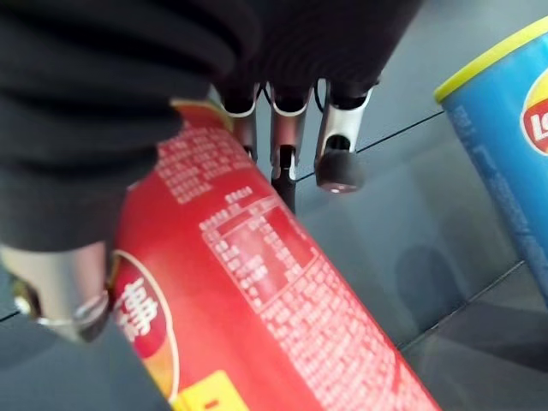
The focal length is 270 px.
Who is nearer to the camera, pixel (238,341) or pixel (505,96)?
Pixel (238,341) is nearer the lens.
Is pixel (455,218) at less than 20 cm from the camera? (yes/no)
no
Which one's further back, pixel (43,255) or pixel (356,390)?
The farther one is pixel (356,390).
Tell me the distance from the viewpoint to pixel (128,319).
Pixel (128,319) sits about 8.2 cm away.
